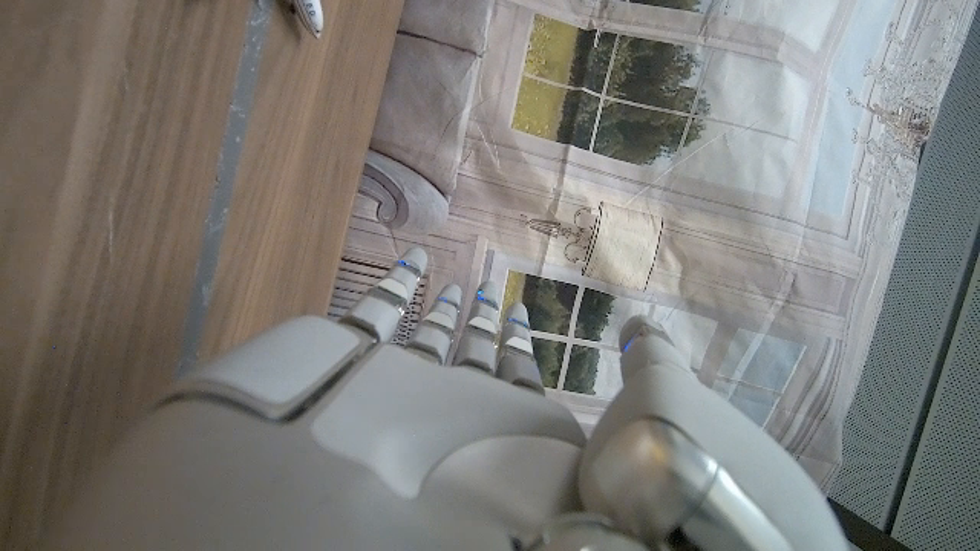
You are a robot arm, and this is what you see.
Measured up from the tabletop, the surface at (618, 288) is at 42.0cm.
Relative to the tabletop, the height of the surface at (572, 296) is 35.2cm.
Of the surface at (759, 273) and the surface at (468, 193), the surface at (468, 193) is lower.
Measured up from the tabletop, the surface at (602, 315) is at 41.2cm.
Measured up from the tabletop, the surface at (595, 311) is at 39.8cm.
